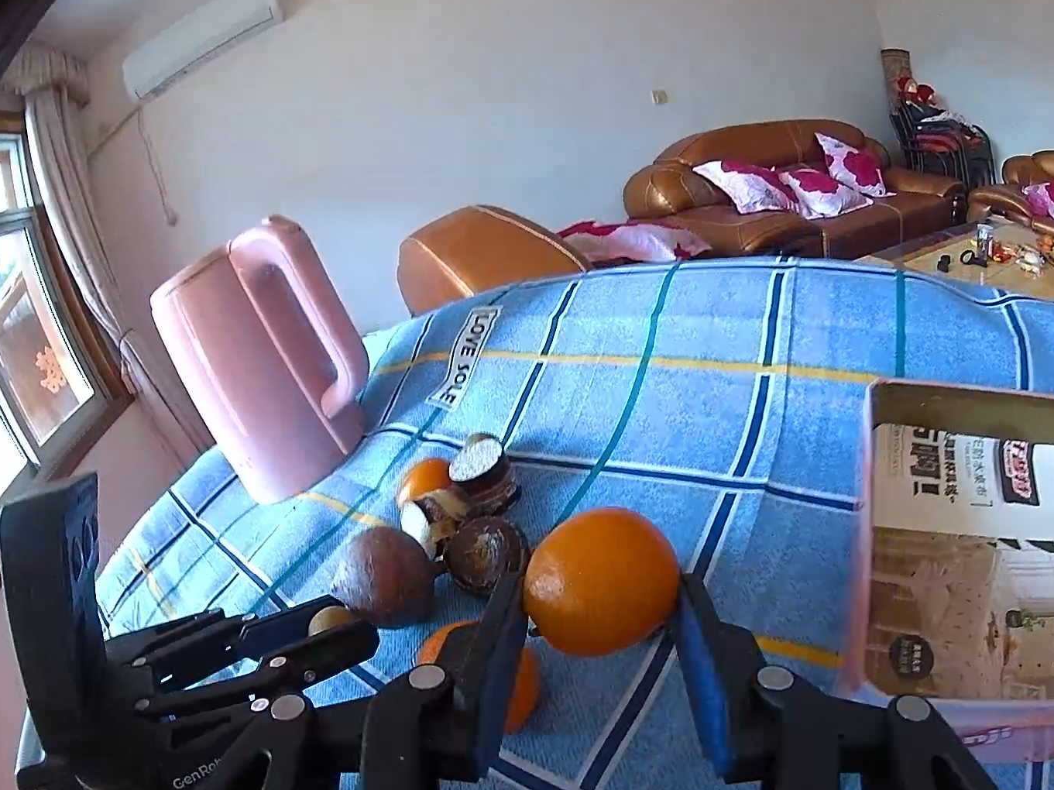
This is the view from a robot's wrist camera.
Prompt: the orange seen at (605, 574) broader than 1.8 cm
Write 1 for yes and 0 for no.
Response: 1

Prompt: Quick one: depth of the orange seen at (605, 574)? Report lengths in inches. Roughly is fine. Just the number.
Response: 4

